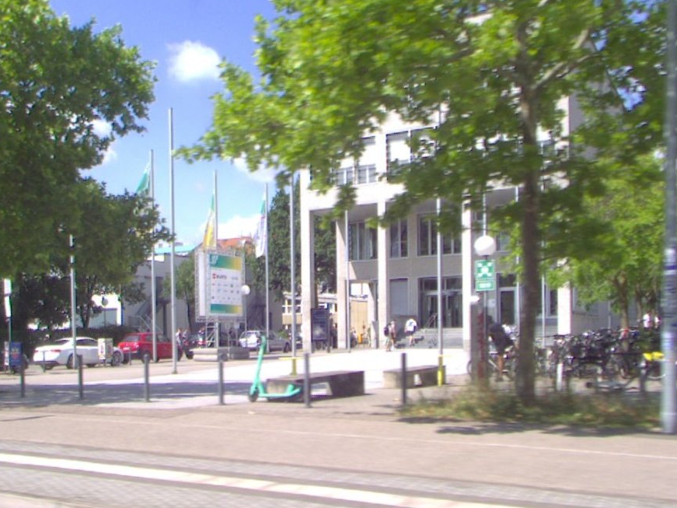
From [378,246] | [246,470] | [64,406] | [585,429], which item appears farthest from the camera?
[378,246]

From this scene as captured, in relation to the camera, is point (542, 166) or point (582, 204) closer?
point (542, 166)

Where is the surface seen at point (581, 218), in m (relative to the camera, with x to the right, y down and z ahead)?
(3.10, -0.42, 10.36)

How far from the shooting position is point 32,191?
15.7 m

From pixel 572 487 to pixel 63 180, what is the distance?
1605 centimetres

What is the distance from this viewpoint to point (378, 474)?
6.52m

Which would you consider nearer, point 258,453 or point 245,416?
point 258,453

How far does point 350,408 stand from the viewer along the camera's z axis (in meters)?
11.9

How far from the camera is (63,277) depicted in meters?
57.0

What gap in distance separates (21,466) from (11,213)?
9.26m

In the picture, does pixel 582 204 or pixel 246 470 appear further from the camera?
pixel 582 204

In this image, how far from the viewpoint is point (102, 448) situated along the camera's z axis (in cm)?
796

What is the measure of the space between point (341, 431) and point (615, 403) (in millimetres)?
3873

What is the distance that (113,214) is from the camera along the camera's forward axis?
1928 centimetres

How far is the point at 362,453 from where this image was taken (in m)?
7.57

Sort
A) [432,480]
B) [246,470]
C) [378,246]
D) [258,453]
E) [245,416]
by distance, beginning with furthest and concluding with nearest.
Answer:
[378,246], [245,416], [258,453], [246,470], [432,480]

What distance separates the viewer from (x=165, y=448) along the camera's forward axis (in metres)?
7.88

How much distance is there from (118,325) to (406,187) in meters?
48.9

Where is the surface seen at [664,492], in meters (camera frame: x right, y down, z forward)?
(2.44, 1.73, 5.85)

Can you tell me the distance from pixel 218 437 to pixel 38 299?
5035 cm

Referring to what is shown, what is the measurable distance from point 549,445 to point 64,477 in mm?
4818

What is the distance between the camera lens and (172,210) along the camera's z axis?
29900 mm

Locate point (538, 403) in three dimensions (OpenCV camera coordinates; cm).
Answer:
(267, 194, 1043)
